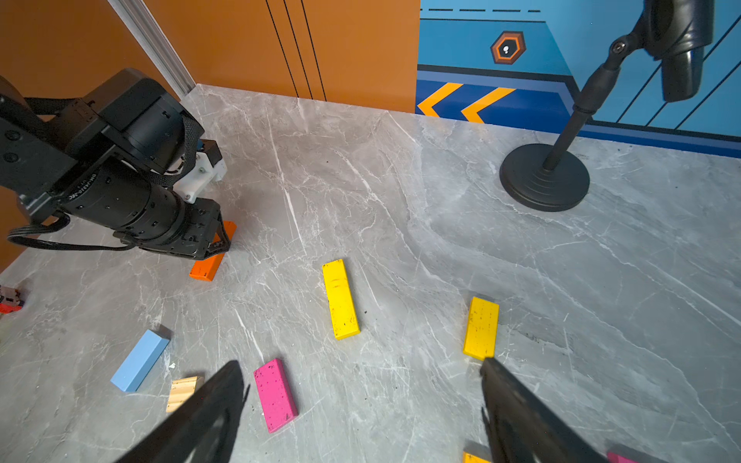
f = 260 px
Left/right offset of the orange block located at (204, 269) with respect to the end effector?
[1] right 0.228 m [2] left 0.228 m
2
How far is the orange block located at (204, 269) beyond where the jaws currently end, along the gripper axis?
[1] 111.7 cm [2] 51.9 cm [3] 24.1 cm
3
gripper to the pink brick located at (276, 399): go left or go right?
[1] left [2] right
1
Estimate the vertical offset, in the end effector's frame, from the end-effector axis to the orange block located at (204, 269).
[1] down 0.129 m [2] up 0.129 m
1
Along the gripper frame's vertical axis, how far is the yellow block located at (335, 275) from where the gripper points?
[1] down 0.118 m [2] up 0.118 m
1
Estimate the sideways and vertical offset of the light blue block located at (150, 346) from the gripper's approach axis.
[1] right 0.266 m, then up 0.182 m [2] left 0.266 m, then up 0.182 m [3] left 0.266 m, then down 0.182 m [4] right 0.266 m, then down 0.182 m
3
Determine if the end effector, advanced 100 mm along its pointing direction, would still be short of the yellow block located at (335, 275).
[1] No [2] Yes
2
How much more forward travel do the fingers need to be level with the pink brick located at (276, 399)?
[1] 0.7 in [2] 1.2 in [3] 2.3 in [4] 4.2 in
4
